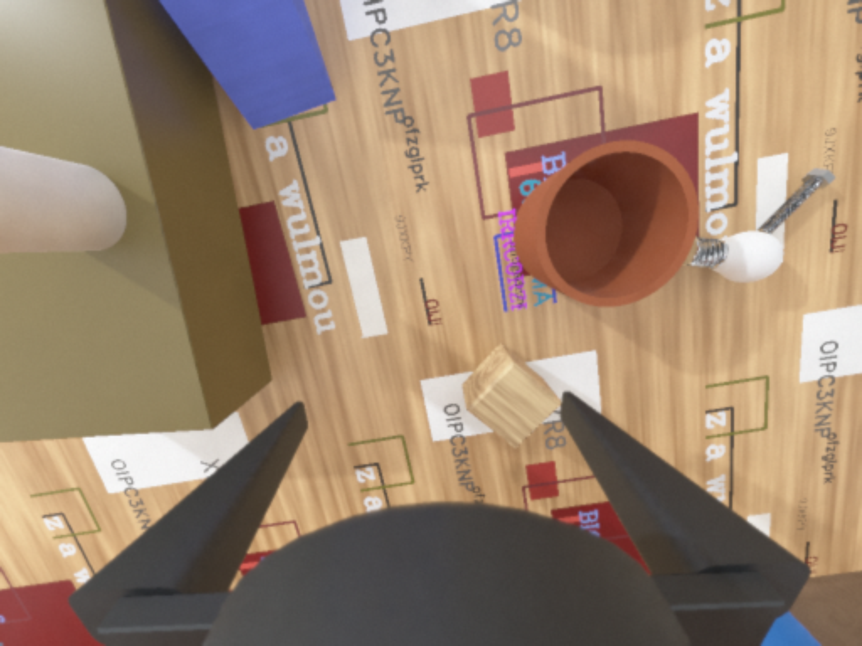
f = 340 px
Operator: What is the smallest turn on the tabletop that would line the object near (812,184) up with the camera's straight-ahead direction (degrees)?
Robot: 35°
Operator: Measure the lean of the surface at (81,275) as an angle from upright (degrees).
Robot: 90°
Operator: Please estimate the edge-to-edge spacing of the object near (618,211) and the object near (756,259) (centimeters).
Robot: 2.3 cm
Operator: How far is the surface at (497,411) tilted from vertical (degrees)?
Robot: 90°
